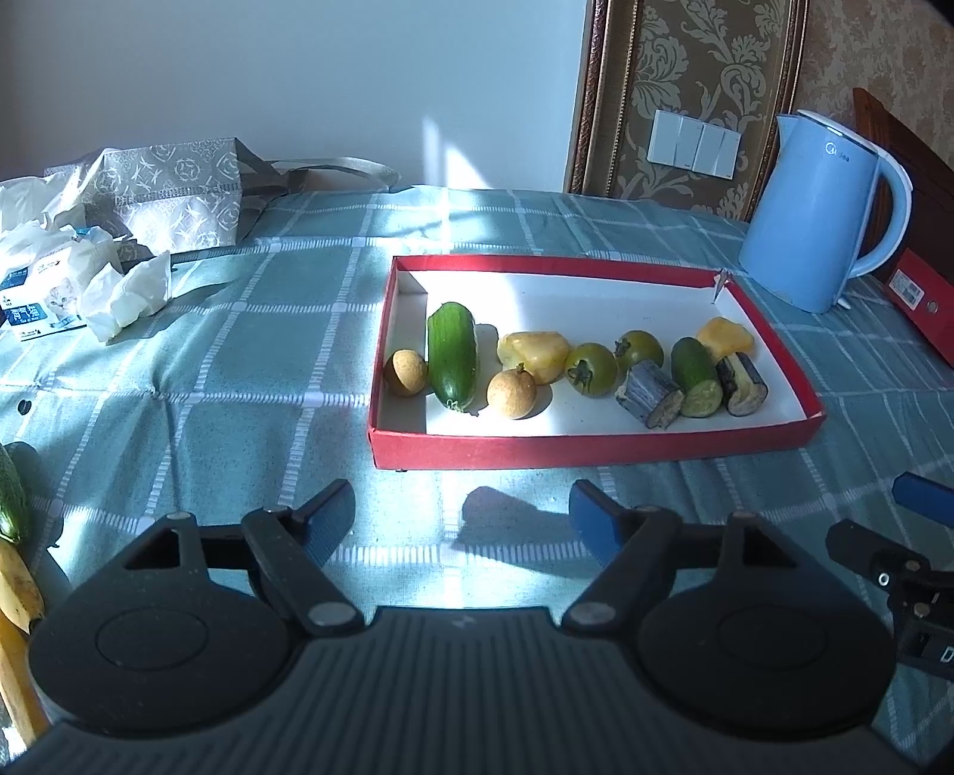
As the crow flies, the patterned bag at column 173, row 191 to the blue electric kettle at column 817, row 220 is 712 mm.
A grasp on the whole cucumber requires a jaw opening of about 31 mm.
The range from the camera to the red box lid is 233 mm.
